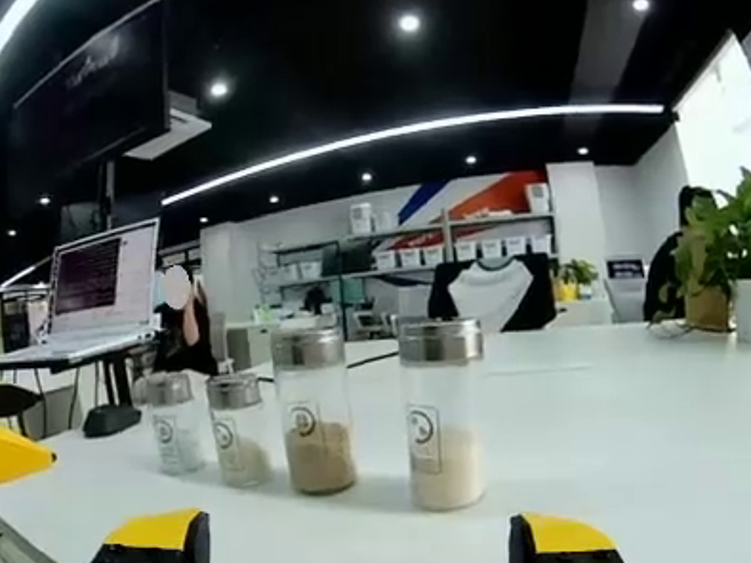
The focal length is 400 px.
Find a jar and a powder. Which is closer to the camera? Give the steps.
Jar: at (437, 352), depth ≈ 24.0 cm
Powder: at (319, 460), depth ≈ 28.4 cm
Depths: 24.0 < 28.4
Answer: jar
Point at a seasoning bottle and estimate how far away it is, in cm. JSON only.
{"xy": [235, 399], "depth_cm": 30.8}
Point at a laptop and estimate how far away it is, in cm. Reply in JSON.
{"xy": [100, 313], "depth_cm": 75.8}
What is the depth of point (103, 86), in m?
0.609
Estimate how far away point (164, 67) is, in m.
0.585
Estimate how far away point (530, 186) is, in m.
4.666
